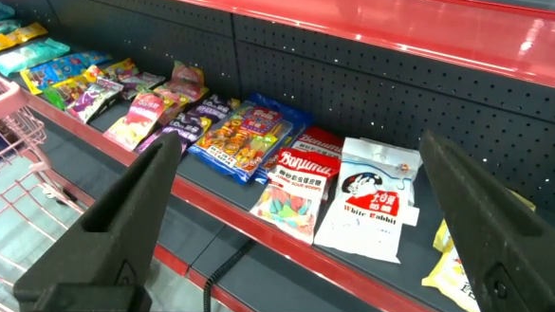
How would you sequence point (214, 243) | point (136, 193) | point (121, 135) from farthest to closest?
point (214, 243), point (121, 135), point (136, 193)

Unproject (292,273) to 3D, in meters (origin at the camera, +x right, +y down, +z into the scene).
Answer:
(0.044, 0.335, 0.889)

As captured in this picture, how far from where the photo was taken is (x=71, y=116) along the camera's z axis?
0.786 m

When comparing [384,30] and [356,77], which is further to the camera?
[356,77]

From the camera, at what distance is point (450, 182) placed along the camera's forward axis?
0.105 m

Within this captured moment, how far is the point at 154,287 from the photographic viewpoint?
38.39 inches

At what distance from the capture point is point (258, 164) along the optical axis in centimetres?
62.2

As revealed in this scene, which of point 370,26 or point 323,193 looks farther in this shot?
point 323,193

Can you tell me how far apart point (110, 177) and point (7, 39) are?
0.615m

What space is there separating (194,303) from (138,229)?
3.134ft

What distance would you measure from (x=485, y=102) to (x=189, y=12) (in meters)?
0.649

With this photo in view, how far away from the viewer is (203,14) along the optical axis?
712mm

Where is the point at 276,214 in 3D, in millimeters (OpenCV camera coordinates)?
(-1, 105, 556)

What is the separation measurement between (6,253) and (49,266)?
132.3 cm

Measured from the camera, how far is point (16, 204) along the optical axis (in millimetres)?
1164

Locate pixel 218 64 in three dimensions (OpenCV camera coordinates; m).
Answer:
(-0.150, -0.235, 0.791)

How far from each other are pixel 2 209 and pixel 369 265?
1340 millimetres

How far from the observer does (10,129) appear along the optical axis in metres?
0.521

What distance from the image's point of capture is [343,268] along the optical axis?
0.507 m

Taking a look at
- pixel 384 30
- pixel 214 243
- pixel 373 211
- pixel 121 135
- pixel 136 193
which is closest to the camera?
pixel 136 193

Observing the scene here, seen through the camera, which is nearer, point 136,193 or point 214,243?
point 136,193

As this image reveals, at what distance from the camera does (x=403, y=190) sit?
54.8 cm

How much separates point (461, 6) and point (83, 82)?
3.161 ft
